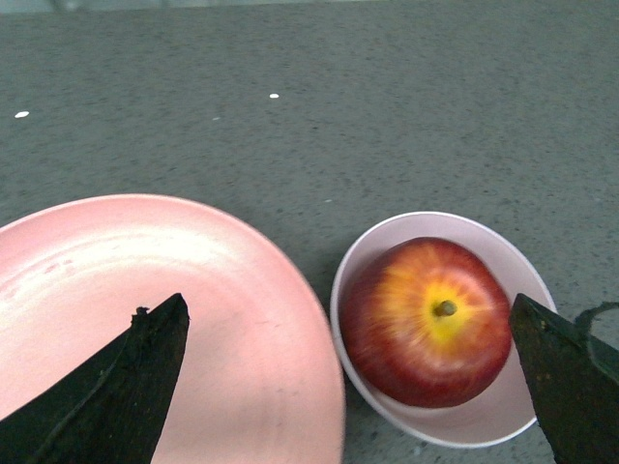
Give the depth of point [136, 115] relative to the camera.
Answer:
Estimated at 11.5 in.
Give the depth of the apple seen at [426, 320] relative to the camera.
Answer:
Estimated at 6.6 in.
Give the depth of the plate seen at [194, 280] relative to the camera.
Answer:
Estimated at 8.9 in.
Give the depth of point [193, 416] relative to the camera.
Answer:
Estimated at 7.7 in.
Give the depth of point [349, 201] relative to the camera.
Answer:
Estimated at 10.9 in.
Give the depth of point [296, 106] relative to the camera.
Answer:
Estimated at 12.4 in.
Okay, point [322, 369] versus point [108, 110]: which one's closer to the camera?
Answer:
Point [322, 369] is closest.
